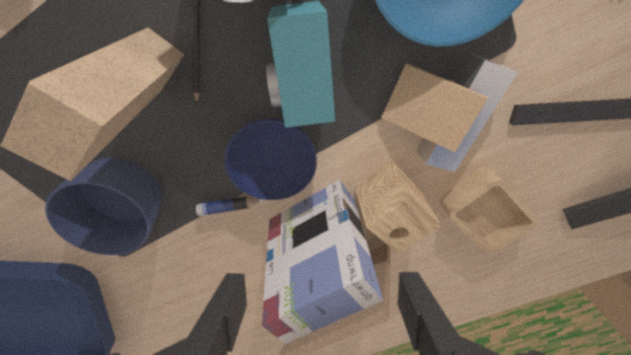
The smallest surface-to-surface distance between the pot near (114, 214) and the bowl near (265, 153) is 99 millimetres.
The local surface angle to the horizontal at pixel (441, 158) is 0 degrees.
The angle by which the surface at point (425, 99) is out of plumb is 60 degrees.
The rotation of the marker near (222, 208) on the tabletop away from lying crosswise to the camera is 8 degrees.
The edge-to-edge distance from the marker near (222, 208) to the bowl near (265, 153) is 29 millimetres.
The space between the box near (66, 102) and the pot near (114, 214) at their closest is 99 millimetres.
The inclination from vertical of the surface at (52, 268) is 0 degrees.
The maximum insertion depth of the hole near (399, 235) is 20 millimetres.
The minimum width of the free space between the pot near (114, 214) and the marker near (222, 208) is 44 millimetres.
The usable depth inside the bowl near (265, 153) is 34 millimetres.
